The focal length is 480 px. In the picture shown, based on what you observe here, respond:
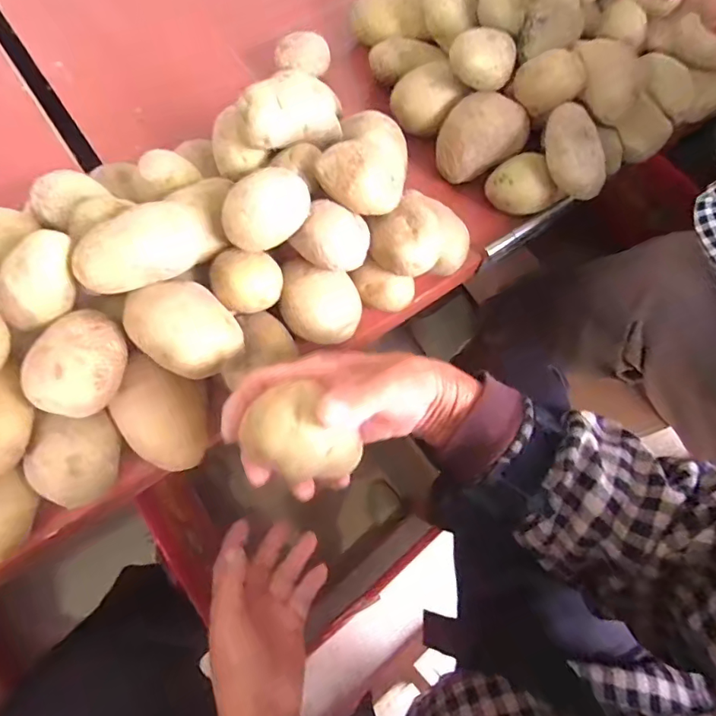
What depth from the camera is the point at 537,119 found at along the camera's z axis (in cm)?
41.5

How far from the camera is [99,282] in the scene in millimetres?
284

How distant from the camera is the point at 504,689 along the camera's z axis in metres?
0.334

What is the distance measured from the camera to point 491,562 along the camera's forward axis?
1.233 feet

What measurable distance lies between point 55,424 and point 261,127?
0.237m

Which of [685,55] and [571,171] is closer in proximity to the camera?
[571,171]

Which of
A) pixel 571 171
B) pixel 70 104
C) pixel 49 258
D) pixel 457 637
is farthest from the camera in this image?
pixel 70 104

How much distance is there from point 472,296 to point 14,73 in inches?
23.77

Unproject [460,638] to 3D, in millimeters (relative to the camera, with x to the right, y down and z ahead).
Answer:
(88, 241, 412)

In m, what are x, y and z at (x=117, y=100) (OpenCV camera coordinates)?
(-0.235, -0.252, 0.471)

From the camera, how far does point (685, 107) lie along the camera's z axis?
1.511 feet

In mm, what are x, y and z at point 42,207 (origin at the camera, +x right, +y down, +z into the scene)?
(-218, -104, 333)

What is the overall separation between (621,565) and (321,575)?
0.718 ft

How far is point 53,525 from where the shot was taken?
33.2cm

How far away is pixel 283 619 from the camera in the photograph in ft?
1.206

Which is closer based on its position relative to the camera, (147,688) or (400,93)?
(147,688)

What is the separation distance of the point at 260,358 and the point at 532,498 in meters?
0.202

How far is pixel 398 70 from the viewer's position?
0.454 meters

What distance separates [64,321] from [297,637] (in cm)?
27.7

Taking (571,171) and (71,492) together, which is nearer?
(71,492)

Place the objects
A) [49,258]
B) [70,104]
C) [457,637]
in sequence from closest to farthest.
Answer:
[49,258] → [457,637] → [70,104]

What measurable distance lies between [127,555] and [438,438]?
0.627 m

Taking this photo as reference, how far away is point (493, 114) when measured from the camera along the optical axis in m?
0.408
